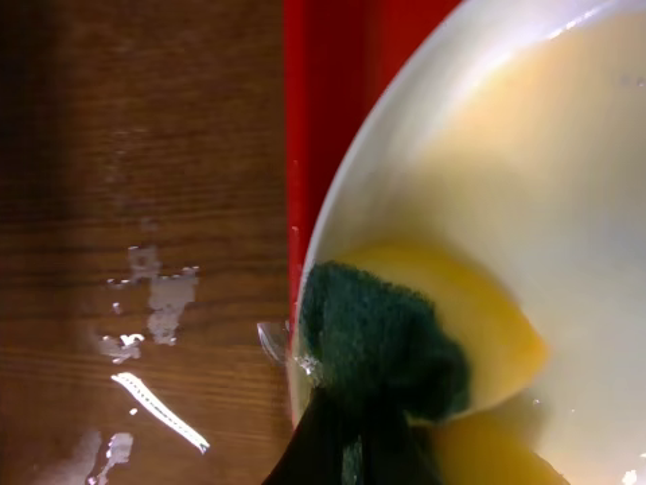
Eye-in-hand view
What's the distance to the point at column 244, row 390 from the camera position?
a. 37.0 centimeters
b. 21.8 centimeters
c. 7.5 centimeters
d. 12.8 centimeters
d.
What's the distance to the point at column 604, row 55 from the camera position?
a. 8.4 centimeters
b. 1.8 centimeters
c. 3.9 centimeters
a.
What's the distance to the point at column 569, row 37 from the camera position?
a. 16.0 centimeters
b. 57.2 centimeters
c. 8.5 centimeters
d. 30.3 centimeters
c.
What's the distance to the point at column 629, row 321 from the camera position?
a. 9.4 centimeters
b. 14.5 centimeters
a.
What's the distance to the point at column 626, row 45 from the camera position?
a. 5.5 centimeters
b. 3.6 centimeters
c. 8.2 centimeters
c.
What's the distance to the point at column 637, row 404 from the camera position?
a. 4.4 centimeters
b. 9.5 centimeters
b.
